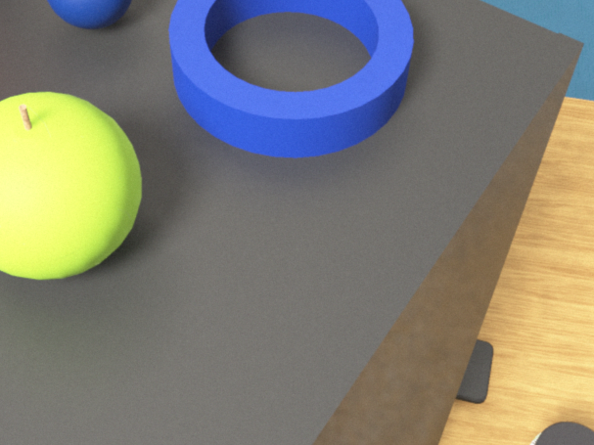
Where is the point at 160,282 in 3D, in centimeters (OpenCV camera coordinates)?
(-5.2, 2.3, 36.6)

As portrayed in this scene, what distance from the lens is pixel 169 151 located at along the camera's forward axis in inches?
15.95

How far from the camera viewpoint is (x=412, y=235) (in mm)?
383

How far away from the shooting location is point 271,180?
0.40 m

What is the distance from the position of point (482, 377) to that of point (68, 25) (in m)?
0.62

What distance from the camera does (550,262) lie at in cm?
102.8

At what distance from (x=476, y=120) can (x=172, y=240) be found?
144 mm

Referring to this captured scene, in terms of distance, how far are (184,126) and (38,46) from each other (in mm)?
84

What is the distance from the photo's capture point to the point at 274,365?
34.7 centimetres

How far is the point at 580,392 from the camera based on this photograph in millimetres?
937

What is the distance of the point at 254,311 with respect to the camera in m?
0.36

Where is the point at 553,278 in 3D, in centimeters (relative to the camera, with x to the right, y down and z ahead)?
(27.3, 5.9, 101.6)

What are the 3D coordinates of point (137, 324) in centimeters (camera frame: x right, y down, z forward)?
(-5.9, 3.8, 35.5)

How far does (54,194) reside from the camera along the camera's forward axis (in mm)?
321

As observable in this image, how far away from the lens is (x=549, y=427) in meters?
0.81
